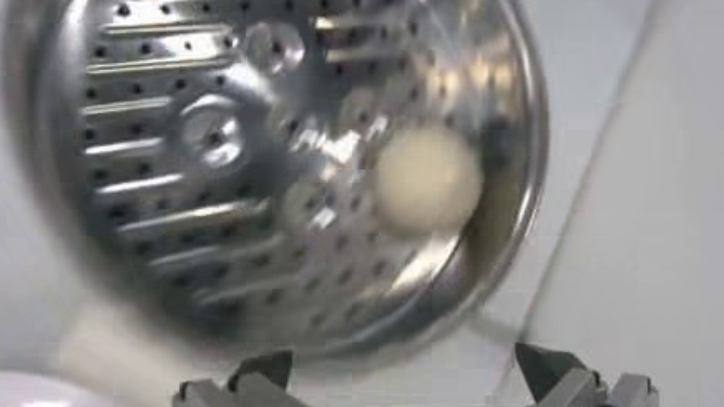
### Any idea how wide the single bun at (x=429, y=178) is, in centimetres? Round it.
7

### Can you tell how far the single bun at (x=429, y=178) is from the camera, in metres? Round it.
0.34

